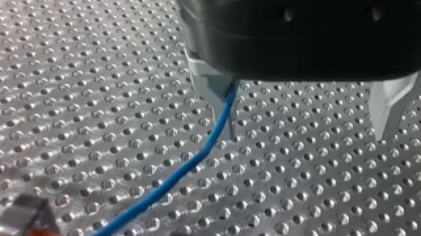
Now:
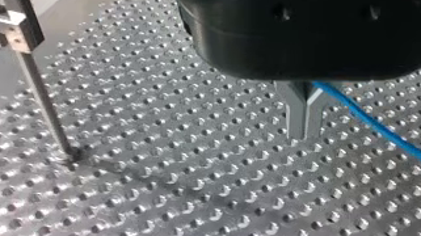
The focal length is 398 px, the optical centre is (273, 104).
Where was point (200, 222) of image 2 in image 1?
out of view
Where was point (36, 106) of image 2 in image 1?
out of view
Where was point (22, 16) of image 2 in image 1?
out of view
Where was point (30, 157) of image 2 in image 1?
out of view
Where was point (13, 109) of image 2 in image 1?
out of view
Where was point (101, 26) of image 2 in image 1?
out of view
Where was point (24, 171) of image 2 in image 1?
out of view
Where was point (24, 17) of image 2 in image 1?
out of view
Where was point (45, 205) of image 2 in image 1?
out of view
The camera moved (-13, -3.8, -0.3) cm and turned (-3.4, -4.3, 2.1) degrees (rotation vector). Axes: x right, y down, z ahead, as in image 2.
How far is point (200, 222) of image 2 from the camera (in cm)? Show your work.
In image 1: out of view, so can't triangulate
Depth ≈ 27.2 cm
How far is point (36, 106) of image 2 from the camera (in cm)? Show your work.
In image 1: out of view, so can't triangulate
Depth ≈ 33.3 cm
